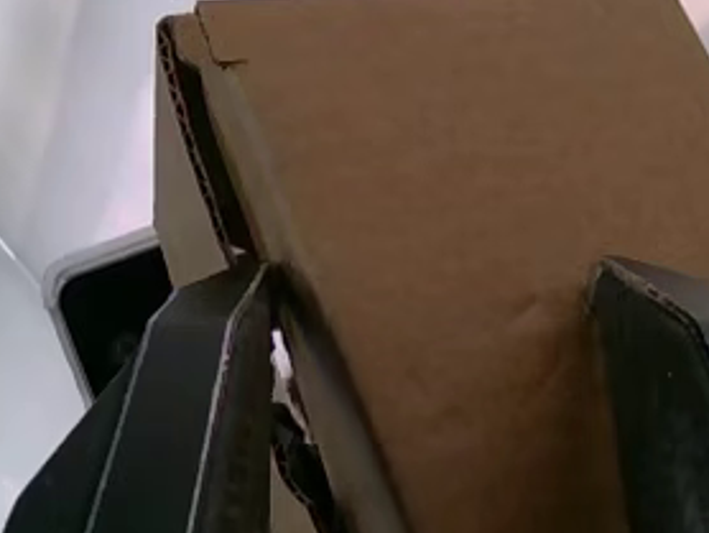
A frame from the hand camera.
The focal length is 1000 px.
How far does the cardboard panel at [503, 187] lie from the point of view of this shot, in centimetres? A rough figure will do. 11
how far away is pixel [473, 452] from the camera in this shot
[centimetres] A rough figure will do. 9
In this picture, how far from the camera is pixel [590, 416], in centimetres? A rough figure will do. 9
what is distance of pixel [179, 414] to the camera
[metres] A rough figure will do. 0.07
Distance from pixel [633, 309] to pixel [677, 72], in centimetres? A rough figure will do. 5
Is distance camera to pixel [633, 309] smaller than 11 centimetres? Yes.
